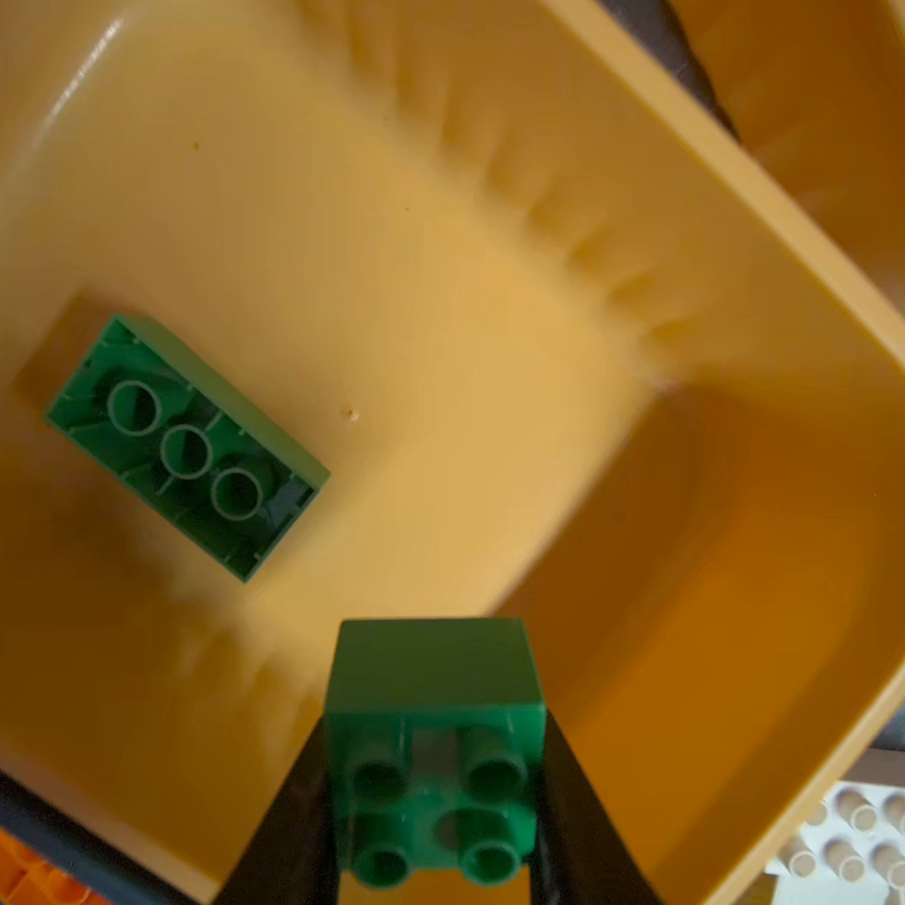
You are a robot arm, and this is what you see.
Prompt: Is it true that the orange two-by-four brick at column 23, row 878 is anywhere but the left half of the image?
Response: No

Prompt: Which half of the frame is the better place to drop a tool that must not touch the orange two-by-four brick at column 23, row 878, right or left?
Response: Right

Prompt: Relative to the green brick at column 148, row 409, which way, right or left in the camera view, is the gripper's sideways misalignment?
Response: Right

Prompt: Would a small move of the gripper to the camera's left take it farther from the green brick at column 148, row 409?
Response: No

